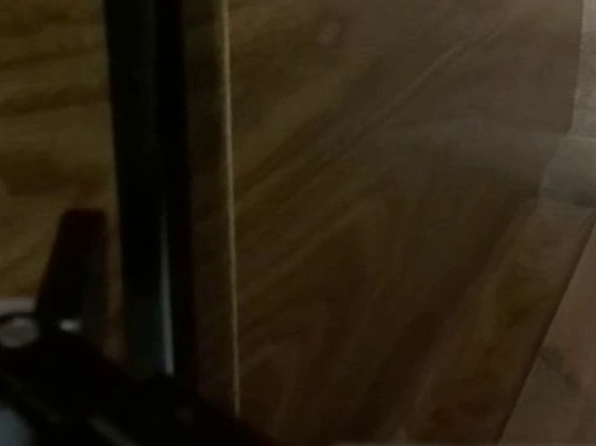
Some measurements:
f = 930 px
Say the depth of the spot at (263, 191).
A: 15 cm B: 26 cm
B: 26 cm
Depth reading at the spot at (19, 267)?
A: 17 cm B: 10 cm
A: 17 cm
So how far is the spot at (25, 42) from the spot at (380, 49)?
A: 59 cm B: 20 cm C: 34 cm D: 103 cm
B: 20 cm
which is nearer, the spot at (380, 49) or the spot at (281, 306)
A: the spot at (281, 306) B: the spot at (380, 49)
A: the spot at (281, 306)
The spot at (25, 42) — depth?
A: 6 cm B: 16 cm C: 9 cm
B: 16 cm
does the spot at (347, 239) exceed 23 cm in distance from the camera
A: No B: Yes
B: Yes
